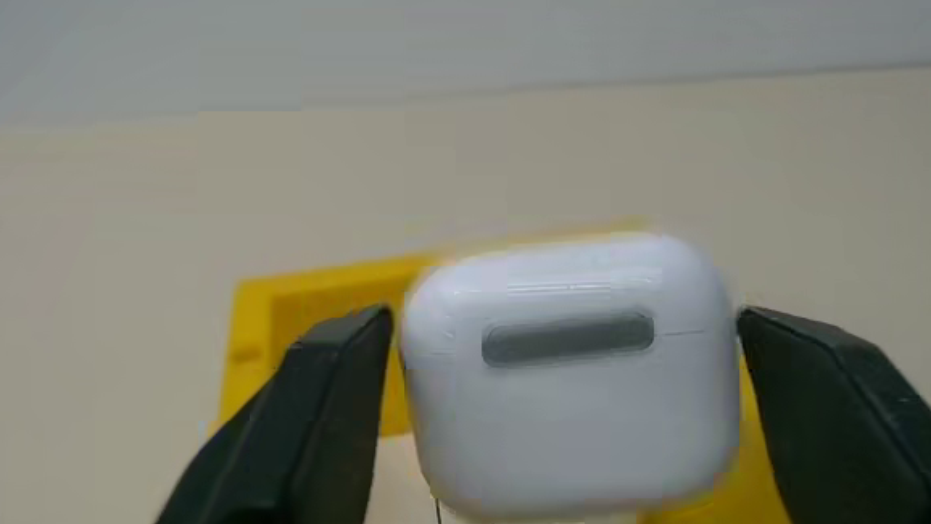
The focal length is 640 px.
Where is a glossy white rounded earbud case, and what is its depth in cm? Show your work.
Position in the image: (571, 390)
Endpoints: (412, 416), (738, 374)
Apparent size = sqrt((738 - 412)^2 + (416 - 374)^2) = 329 px
Physical size ≈ 4.8 cm
Depth = focal length * physical size / apparent size = 640 * 4.8 / 329 = 9.3 cm
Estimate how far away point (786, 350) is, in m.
0.087
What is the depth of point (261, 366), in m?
0.148
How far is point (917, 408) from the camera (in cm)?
6.6
